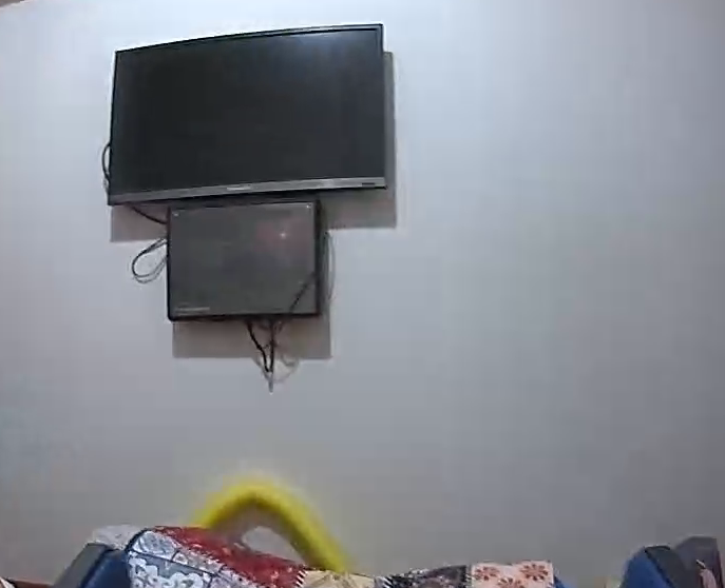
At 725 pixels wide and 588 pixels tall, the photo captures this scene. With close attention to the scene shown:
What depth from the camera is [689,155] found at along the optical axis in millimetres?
1608

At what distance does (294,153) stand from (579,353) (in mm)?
878

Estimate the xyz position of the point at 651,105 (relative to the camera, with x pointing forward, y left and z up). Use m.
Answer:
(1.619, -0.782, 0.536)

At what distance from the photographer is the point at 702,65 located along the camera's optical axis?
1.61 metres

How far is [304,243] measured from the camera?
1.59 metres

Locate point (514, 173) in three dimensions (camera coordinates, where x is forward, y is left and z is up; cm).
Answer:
(163.5, -38.7, 31.7)

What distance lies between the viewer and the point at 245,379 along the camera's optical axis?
5.443ft

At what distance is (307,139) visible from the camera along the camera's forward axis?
1.60 m

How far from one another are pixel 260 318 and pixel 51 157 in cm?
80.7

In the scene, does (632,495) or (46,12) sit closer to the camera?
(632,495)

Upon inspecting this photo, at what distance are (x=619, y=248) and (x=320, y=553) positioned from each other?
3.671 feet

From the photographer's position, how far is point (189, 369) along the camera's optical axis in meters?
1.67

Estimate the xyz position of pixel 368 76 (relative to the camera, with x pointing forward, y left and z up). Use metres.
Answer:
(1.595, -0.015, 0.555)

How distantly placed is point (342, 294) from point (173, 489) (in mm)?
696

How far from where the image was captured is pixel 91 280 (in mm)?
1695

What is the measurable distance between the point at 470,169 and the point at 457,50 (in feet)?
1.11

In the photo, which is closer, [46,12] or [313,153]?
[313,153]

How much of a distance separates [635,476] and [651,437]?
11.3 centimetres

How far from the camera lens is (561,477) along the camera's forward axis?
1599mm

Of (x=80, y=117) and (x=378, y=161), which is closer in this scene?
(x=378, y=161)

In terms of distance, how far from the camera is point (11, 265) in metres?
1.71
